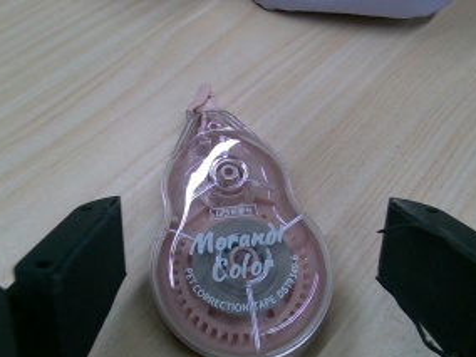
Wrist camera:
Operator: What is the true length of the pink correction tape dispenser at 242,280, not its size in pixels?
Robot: Around 7.2 centimetres, longest side.
